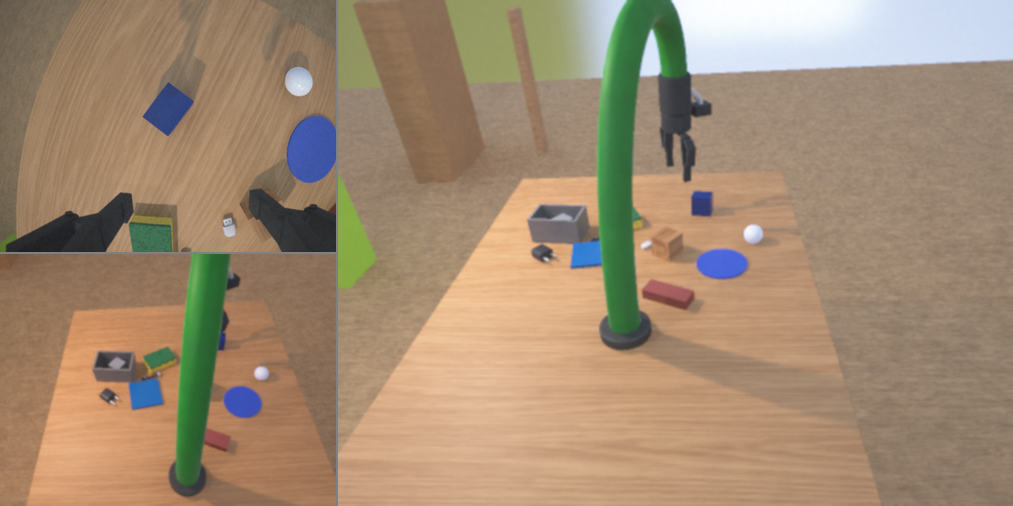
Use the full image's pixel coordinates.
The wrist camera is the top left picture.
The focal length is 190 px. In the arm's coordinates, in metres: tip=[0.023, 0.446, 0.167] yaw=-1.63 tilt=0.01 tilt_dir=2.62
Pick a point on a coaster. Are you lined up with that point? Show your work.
Coaster: at (312, 148)
Going straight down, the gripper lands at: (190, 160)
Gap right in the picture: about 0.185 m
Gap up in the picture: about 0.007 m
Picture right, in the arm's axes = (cos(yaw), sin(yaw)) = (cos(-1.63), sin(-1.63)) = (-0.059, -0.998)
Picture up, in the arm's axes = (-sin(yaw), cos(yaw)) = (0.998, -0.059)
Move = gap right * picture right + gap up * picture up = 0.185 * (-0.059, -0.998) + 0.007 * (0.998, -0.059) = (-0.004, -0.185) m
Target = tip + move = (0.023, 0.446) + (-0.004, -0.185) = (0.019, 0.261) m
Length of the move = sqrt((-0.004)^2 + (-0.185)^2) = 0.185 m
Lined up (within 0.02 m)? 0.185 >= 0.02, so no
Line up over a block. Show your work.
Block: at (168, 109)
Going straight down, the gripper lands at: (190, 160)
Gap right in the picture: about -0.021 m
Gap up in the picture: about 0.067 m
Picture right, in the arm's axes = (cos(yaw), sin(yaw)) = (cos(-1.63), sin(-1.63)) = (-0.059, -0.998)
Picture up, in the arm's axes = (-sin(yaw), cos(yaw)) = (0.998, -0.059)
Move = gap right * picture right + gap up * picture up = -0.021 * (-0.059, -0.998) + 0.067 * (0.998, -0.059) = (0.068, 0.017) m
Target = tip + move = (0.023, 0.446) + (0.068, 0.017) = (0.091, 0.463) m
Length of the move = sqrt(0.068^2 + 0.017^2) = 0.070 m
Lined up to begin with (within 0.02 m)? 0.070 >= 0.02, so no
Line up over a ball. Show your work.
Ball: at (298, 81)
Going straight down, the gripper lands at: (190, 160)
Gap right in the picture: about 0.139 m
Gap up in the picture: about 0.100 m
Picture right, in the arm's axes = (cos(yaw), sin(yaw)) = (cos(-1.63), sin(-1.63)) = (-0.059, -0.998)
Picture up, in the arm's axes = (-sin(yaw), cos(yaw)) = (0.998, -0.059)
Move = gap right * picture right + gap up * picture up = 0.139 * (-0.059, -0.998) + 0.100 * (0.998, -0.059) = (0.092, -0.145) m
Target = tip + move = (0.023, 0.446) + (0.092, -0.145) = (0.115, 0.301) m
Length of the move = sqrt(0.092^2 + (-0.145)^2) = 0.172 m
Lined up to begin with (within 0.02 m)? 0.172 >= 0.02, so no
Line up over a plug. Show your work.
Plug: at (229, 227)
Going straight down, the gripper lands at: (190, 160)
Gap right in the picture: about 0.054 m
Gap up in the picture: about -0.101 m
Picture right, in the arm's axes = (cos(yaw), sin(yaw)) = (cos(-1.63), sin(-1.63)) = (-0.059, -0.998)
Picture up, in the arm's axes = (-sin(yaw), cos(yaw)) = (0.998, -0.059)
Move = gap right * picture right + gap up * picture up = 0.054 * (-0.059, -0.998) + (-0.101) * (0.998, -0.059) = (-0.104, -0.048) m
Target = tip + move = (0.023, 0.446) + (-0.104, -0.048) = (-0.081, 0.398) m
Length of the move = sqrt((-0.104)^2 + (-0.048)^2) = 0.115 m
Lined up to begin with (within 0.02 m)? 0.115 >= 0.02, so no
